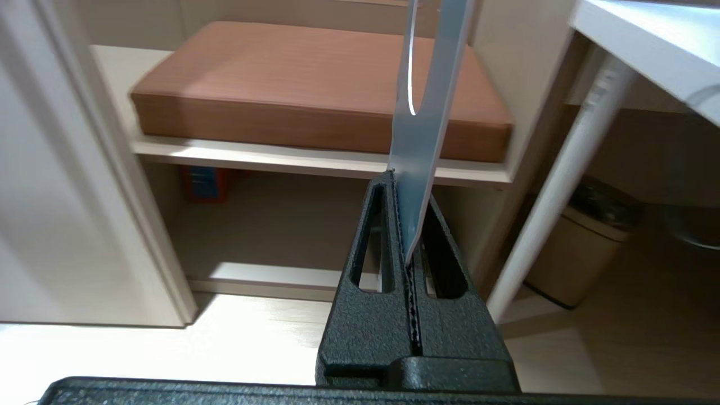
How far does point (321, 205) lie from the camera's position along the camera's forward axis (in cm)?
106.8

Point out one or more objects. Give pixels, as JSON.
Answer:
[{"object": "sign", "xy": [424, 107]}]

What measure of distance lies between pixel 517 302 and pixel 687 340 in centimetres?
42.6

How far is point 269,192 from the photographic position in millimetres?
1092

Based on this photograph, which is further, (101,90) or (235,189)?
(235,189)

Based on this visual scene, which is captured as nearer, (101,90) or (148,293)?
(101,90)

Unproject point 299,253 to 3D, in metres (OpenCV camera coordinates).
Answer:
(-0.162, 0.126, 0.948)

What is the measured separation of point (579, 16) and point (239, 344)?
0.867 meters

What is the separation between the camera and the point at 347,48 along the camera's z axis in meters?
0.834

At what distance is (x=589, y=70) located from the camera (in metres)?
0.509

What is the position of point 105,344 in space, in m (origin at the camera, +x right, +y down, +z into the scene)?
(-0.568, 0.308, 0.800)

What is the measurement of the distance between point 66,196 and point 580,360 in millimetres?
1087

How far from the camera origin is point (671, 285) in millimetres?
1030

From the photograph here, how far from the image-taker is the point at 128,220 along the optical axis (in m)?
0.616

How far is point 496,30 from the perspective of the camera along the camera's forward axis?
75.9 centimetres

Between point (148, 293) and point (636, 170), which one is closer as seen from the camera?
point (148, 293)

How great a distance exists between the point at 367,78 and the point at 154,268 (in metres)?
0.555

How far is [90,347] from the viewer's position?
791mm
